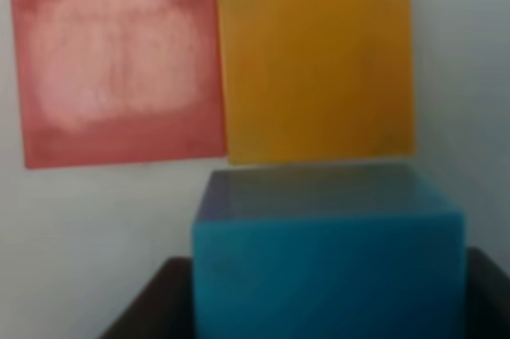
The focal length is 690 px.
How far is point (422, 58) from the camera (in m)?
0.184
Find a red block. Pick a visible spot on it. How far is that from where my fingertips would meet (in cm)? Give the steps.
Where the fingertips would meet: pixel (316, 293), depth ≈ 12.0 cm
Red block: pixel (117, 42), depth ≈ 14.3 cm
Forward = object depth − fingertip depth = 14.3 − 12.0 = 2.3 cm
Right of the fingertips ≈ -4.0 cm
Down from the fingertips ≈ -4.6 cm
Distance = √(forward² + right² + down²) = √(2.3² + (-4.0)² + (-4.6)²) = 6.5 cm
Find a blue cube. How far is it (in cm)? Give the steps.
Location: (329, 267)
Opposite edges: (194, 275), (464, 275)
Apparent size = 464 − 194 = 270 px
Actual size ≈ 4.3 cm
Depth = focal length × actual size ÷ apparent size = 690 × 4.3 ÷ 270 = 11.0 cm
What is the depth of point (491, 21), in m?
0.185
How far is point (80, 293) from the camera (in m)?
0.180
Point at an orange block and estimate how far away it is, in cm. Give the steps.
Location: (316, 38)
Opposite edges: (224, 67), (412, 59)
Apparent size = √((412 − 224)² + (67 − 59)²) = 188 px
Actual size ≈ 3.9 cm
Depth = focal length × actual size ÷ apparent size = 690 × 3.9 ÷ 188 = 14.3 cm
